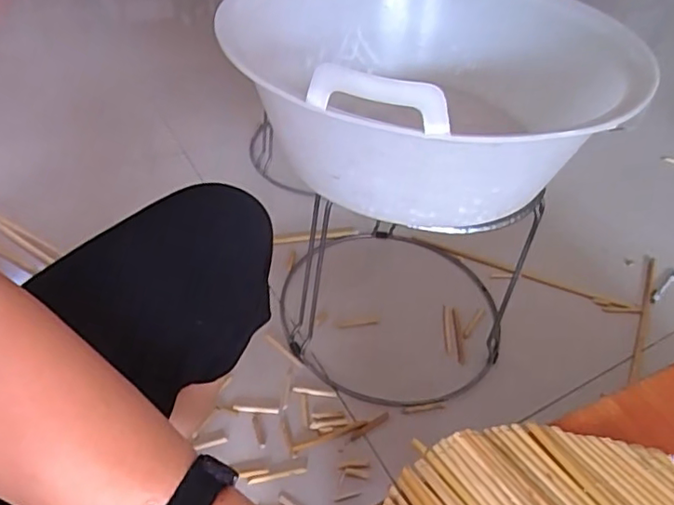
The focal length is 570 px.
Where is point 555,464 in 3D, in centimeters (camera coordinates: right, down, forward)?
(18.9, 18.3, 49.5)

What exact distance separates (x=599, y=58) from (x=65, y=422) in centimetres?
77.3

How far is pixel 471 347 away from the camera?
0.894 m

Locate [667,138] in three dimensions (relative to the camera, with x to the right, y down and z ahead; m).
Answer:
(0.869, -0.302, 1.463)

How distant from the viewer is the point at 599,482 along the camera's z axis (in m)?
0.489

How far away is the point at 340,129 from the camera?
487mm

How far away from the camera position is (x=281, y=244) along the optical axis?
1031 millimetres

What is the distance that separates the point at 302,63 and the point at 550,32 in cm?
36.9

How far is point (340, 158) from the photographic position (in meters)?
0.541

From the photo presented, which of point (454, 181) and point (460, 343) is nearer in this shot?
point (454, 181)

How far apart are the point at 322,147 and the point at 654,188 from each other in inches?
45.90

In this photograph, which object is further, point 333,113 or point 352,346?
point 352,346

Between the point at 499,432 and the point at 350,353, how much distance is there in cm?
37.8

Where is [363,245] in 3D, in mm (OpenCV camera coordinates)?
(50, -15, 1068)

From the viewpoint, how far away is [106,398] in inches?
11.72

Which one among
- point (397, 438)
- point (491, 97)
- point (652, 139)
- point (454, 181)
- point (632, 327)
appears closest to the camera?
point (454, 181)

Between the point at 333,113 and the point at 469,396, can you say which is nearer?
the point at 333,113

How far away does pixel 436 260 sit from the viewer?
3.435ft

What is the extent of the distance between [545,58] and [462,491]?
0.634 metres

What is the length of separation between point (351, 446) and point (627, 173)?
42.62 inches

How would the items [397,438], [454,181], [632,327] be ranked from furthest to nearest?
[632,327] → [397,438] → [454,181]

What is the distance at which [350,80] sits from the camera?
1.431 ft

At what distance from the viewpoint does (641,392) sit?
0.569m
